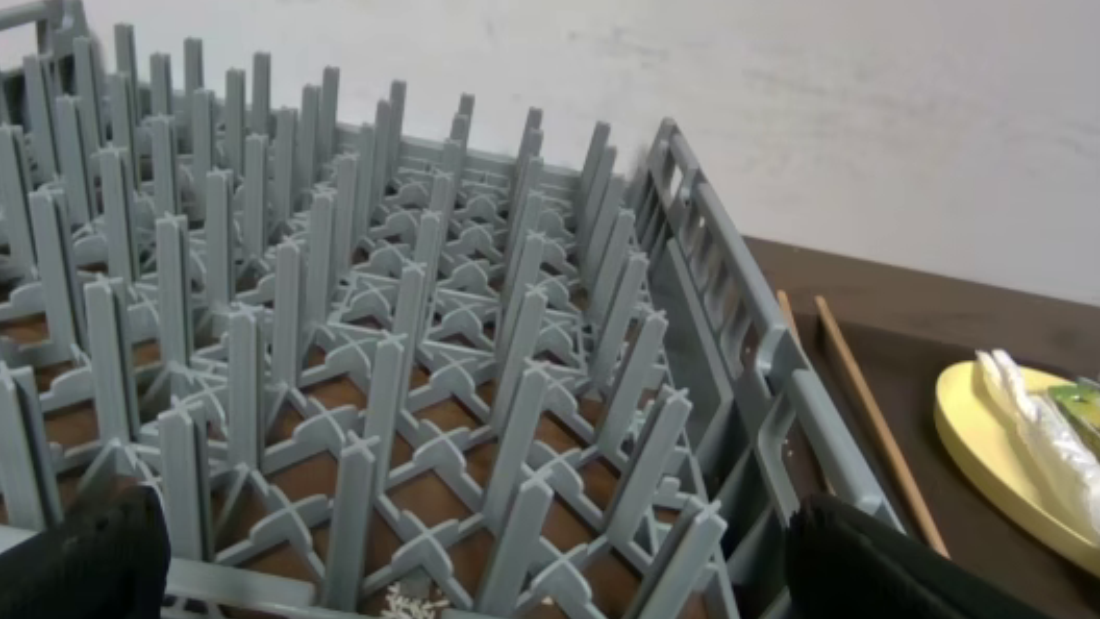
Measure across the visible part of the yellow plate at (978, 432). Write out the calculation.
Physical size ≈ 12.1 cm
Edges: (940, 376), (1065, 558)
Size in the image = √((1065 - 940)² + (558 - 376)²) = 221 px
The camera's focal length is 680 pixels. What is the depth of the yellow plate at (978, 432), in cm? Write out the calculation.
Depth = focal length · physical size / size in the image = 680 · 12.1 / 221 = 37.2 cm
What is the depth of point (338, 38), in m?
0.560
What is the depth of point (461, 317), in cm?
39.8
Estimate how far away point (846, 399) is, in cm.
42.1
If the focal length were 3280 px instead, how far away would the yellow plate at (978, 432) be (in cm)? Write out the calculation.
Depth = focal length · physical size / size in the image = 3280 · 12.1 / 221 = 179.6 cm
